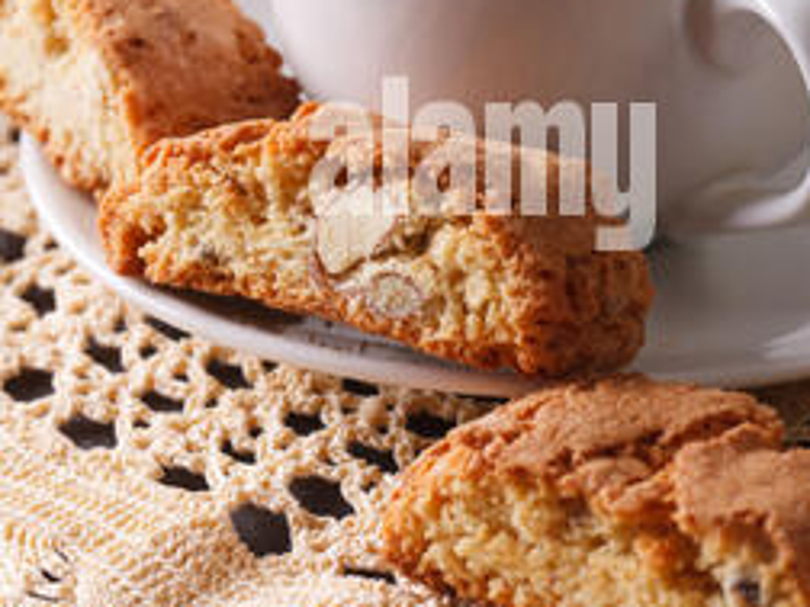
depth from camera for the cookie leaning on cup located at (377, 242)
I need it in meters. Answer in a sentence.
Along the camera's viewing axis, the cookie leaning on cup located at (377, 242) is 0.404 m out.
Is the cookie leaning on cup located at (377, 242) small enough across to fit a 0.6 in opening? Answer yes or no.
No.
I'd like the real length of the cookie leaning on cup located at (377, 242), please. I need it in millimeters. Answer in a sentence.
The maximum extent of the cookie leaning on cup located at (377, 242) is roughly 69 mm.
